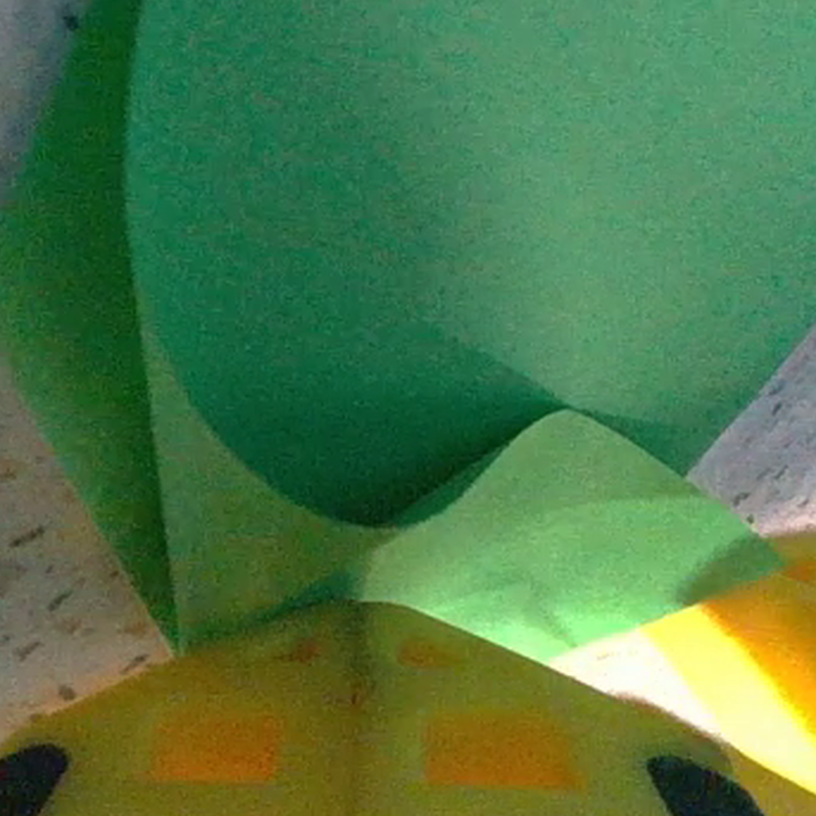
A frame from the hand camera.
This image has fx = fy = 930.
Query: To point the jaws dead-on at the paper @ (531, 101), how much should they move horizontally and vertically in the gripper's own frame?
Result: The planar move that aligns the end effector with the paper @ (531, 101) is 12 mm to the right and 56 mm up.
